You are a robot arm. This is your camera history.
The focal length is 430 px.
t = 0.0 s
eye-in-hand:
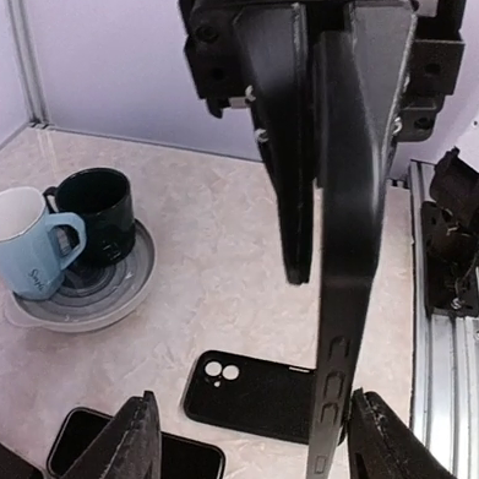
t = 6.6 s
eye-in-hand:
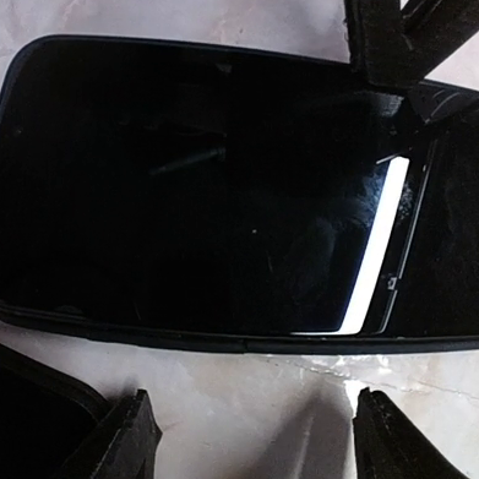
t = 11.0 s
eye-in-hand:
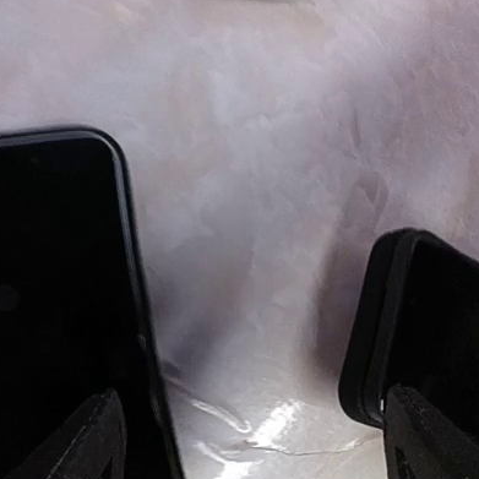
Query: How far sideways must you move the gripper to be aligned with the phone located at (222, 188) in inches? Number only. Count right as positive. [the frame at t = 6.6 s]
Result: -0.3
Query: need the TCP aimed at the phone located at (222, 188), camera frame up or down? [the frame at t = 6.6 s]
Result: up
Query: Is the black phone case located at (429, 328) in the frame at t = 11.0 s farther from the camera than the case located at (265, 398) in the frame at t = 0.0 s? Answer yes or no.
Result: No.
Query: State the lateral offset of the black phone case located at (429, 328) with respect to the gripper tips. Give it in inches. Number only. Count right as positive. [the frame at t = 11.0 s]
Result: +2.5
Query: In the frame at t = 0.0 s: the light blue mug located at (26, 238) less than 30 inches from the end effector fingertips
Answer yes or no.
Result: Yes.
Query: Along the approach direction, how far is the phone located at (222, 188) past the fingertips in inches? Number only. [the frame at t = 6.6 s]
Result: 1.3
